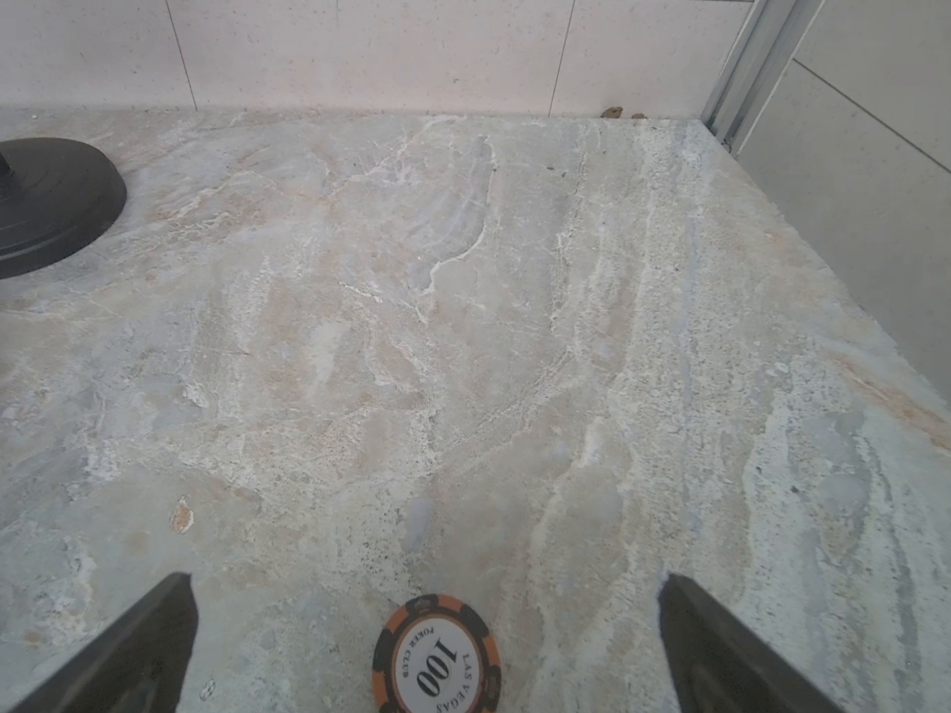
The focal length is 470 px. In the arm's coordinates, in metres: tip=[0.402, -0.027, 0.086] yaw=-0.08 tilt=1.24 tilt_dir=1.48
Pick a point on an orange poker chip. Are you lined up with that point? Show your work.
Orange poker chip: pixel (435, 660)
Going straight down, the gripper lands at: (418, 677)
Offset right in the image ≈ 0.006 m
Offset up in the image ≈ 0.004 m
Image right, in the arm's axes = (cos(yaw), sin(yaw)) = (cos(-0.08), sin(-0.08)) = (0.997, -0.080)
Image up, in the arm's axes = (-sin(yaw), cos(yaw)) = (0.080, 0.997)
Move = offset right × image right + offset up × image up = 0.006 × (0.997, -0.080) + 0.004 × (0.080, 0.997) = (0.006, 0.004) m
Goal = tip + move = (0.402, -0.027) + (0.006, 0.004) = (0.408, -0.023) m
Length of the move = √(0.006² + 0.004²) = 0.007 m
Lined up (within 0.02 m)? 0.007 < 0.02, so yes
